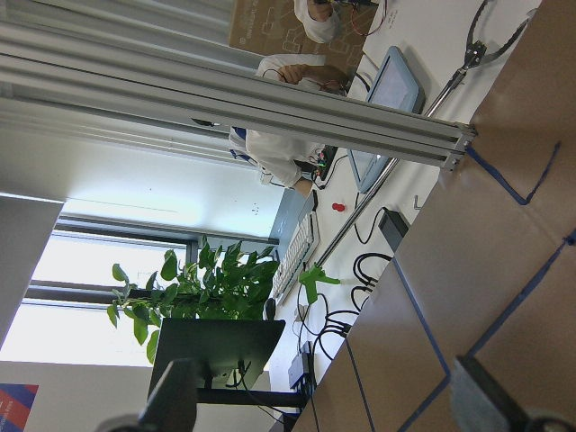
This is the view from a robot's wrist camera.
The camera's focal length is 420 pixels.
What's the depth of the point at x=246, y=376 in this frame?
a: 76.2 in
b: 48.6 in
b: 48.6 in

Based on this photo, what's the distance between the point at x=474, y=184 and the point at x=368, y=104?
a: 3.7 in
b: 7.4 in
b: 7.4 in

Please tell me whether the point at x=548, y=366 or the point at x=368, y=104 is farther from the camera.
a: the point at x=368, y=104
b: the point at x=548, y=366
a: the point at x=368, y=104

Let me know the depth of the point at x=444, y=147.
a: 23.3 in
b: 37.6 in
c: 60.7 in
d: 97.9 in
a: 23.3 in

I want to know how far the point at x=511, y=86 is from the camera.
a: 88.0 in
b: 34.1 in
c: 54.8 in
d: 21.2 in
d: 21.2 in

